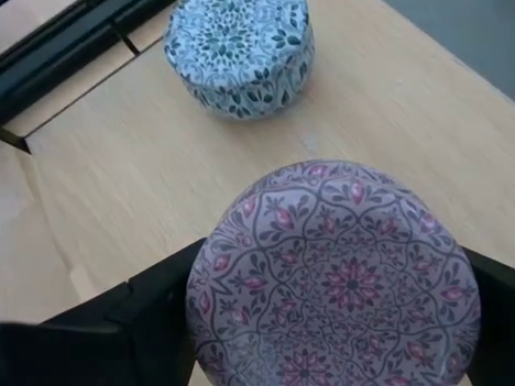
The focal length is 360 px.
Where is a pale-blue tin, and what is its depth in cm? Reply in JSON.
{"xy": [240, 45], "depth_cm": 13.3}
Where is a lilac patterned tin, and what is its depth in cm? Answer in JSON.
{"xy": [331, 277], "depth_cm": 7.3}
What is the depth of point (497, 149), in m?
0.140
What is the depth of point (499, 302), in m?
0.073
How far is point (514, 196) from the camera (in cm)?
13.3
